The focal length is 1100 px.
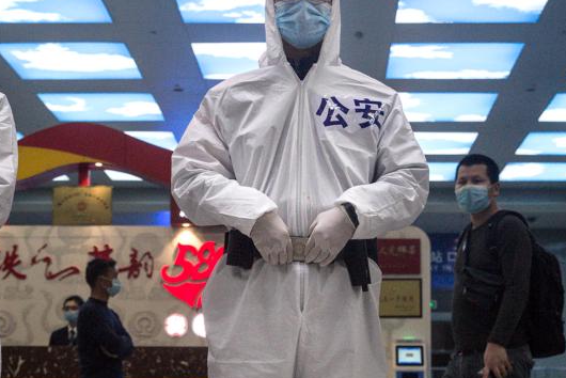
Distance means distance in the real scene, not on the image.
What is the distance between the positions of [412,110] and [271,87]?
44.4 feet

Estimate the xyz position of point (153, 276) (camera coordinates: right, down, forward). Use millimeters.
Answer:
(-1445, 972, 12311)

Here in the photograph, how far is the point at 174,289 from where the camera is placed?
1228 cm

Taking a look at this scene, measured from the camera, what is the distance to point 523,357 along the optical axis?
16.2 ft

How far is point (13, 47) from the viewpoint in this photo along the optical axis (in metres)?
13.8

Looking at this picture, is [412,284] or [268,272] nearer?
[268,272]

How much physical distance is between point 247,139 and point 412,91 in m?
12.5

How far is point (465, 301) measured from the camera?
16.6 ft

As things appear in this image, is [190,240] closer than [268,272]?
No

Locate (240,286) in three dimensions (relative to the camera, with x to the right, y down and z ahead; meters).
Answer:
(-0.11, 0.25, 2.79)

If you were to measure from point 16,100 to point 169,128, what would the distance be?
8.79 feet

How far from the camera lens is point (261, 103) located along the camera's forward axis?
9.72 ft

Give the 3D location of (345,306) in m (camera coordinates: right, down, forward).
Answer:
(0.16, 0.30, 2.77)

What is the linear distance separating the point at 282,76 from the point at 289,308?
67 centimetres

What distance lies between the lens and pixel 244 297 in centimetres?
277

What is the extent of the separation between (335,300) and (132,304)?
979 centimetres

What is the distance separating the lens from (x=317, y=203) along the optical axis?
2849 millimetres

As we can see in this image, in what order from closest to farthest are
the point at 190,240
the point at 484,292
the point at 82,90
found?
the point at 484,292 < the point at 190,240 < the point at 82,90

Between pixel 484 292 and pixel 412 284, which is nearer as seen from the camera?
pixel 484 292

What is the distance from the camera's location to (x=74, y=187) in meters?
12.8

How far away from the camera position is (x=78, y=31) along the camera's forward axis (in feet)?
43.1

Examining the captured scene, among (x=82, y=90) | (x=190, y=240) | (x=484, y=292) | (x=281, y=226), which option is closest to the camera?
(x=281, y=226)

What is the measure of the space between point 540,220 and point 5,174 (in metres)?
20.7
